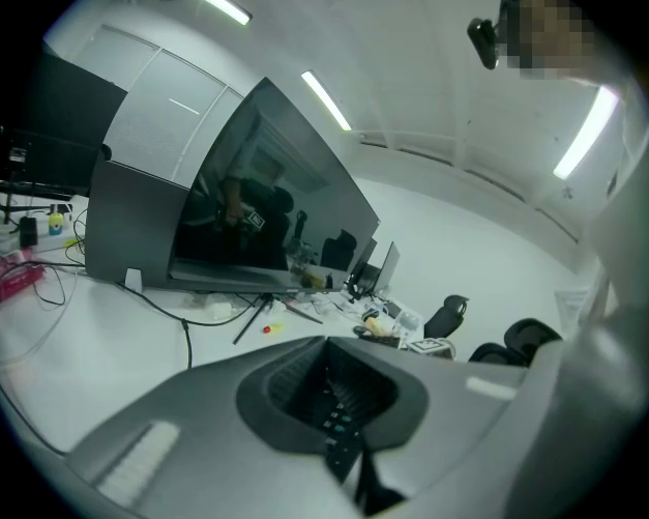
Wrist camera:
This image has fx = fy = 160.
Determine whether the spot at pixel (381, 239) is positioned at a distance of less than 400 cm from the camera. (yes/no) Yes
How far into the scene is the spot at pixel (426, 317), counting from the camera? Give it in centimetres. About 222.6 cm.
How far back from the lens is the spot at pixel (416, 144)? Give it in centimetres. 260.2 cm from the camera.
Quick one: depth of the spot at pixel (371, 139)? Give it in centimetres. 319.5 cm from the camera.
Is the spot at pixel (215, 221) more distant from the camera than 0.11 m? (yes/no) Yes
